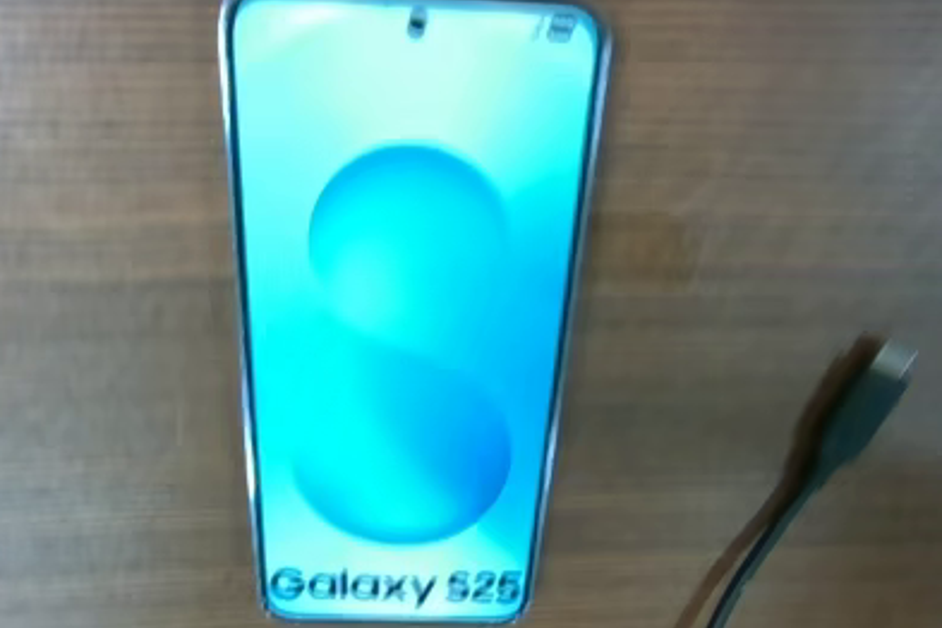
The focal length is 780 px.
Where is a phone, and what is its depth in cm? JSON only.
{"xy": [415, 101], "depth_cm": 14.4}
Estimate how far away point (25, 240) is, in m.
0.159
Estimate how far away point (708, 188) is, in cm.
16.3
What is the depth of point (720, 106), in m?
0.156
